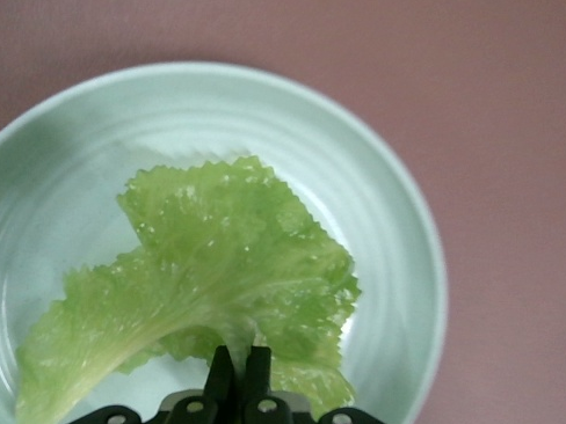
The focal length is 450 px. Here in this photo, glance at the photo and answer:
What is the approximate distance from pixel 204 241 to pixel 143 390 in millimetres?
75

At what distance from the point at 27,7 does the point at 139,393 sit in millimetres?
157

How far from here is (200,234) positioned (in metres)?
0.17

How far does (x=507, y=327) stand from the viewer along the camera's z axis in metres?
0.23

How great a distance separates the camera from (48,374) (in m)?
0.16

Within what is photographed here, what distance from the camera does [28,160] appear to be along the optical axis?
153mm

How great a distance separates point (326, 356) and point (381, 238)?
53 millimetres

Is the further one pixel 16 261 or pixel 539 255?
pixel 539 255

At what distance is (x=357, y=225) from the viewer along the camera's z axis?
0.615ft

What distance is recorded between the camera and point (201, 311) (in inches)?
6.39

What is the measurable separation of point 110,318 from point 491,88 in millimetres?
190

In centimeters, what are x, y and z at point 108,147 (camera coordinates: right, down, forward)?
(-6.4, -2.4, 16.3)

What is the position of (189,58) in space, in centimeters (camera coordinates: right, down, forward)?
(-3.7, -6.1, 17.7)

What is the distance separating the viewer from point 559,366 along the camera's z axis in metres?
0.24

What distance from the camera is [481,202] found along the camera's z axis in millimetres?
216

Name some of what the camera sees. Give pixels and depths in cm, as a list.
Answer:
- lettuce (233,262): 16.6 cm
- plate (13,227): 15.8 cm

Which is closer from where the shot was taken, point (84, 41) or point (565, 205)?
point (84, 41)
